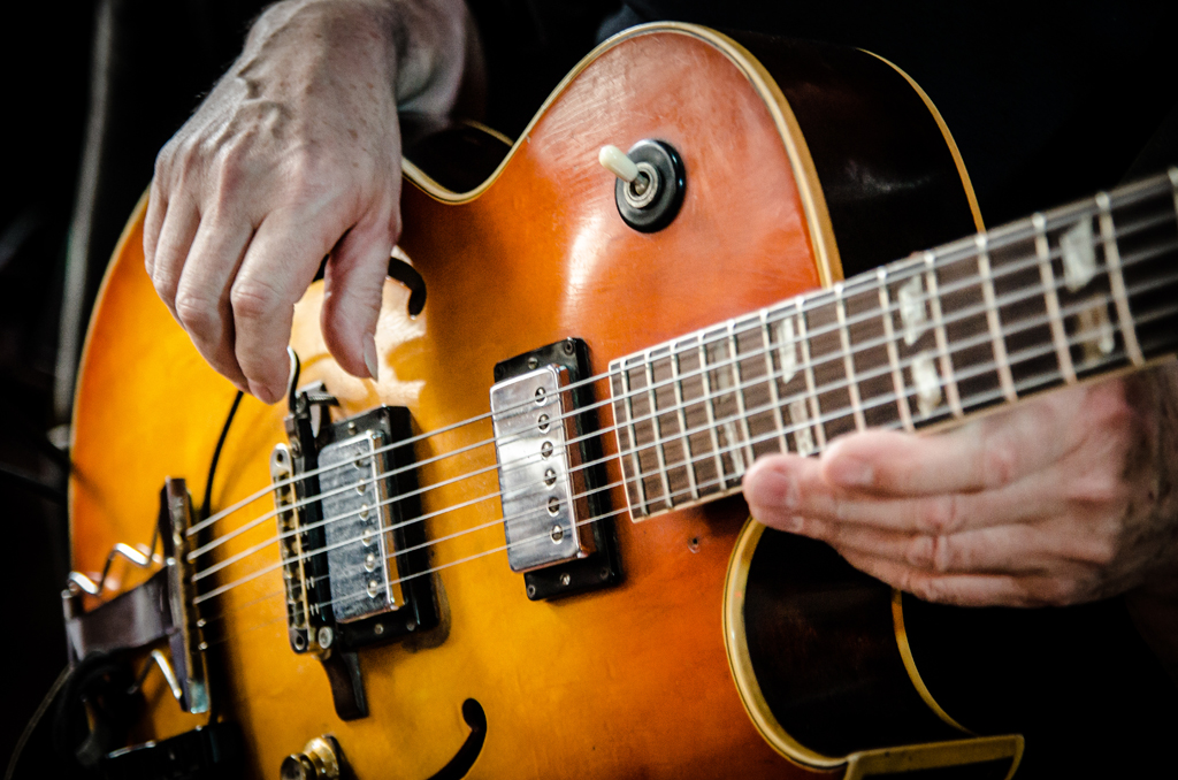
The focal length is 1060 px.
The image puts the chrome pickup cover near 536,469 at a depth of 40 cm.
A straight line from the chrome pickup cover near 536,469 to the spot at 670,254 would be 10 cm long.
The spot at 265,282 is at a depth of 45 cm.
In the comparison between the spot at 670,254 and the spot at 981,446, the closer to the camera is the spot at 981,446.
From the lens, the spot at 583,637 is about 41 cm away.
